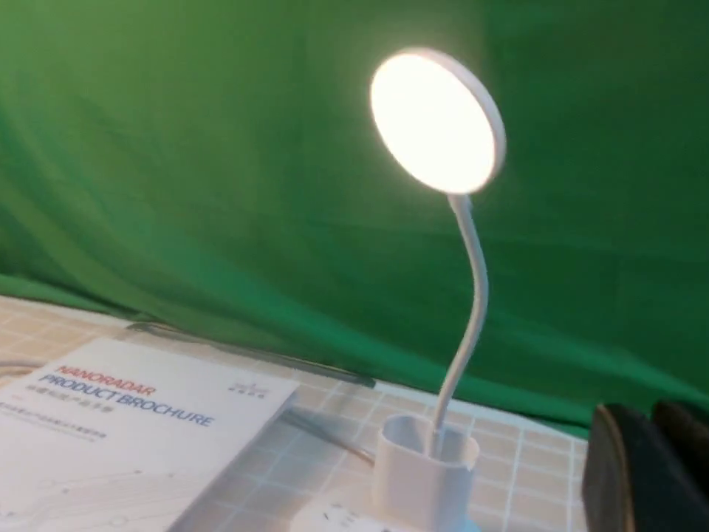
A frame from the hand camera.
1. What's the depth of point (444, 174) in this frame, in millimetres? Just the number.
369
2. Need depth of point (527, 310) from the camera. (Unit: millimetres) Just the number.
647
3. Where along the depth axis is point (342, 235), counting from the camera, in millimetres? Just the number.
697
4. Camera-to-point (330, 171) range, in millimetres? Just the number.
689
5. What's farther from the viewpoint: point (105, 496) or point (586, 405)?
point (586, 405)
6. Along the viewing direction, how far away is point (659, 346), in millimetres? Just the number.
613
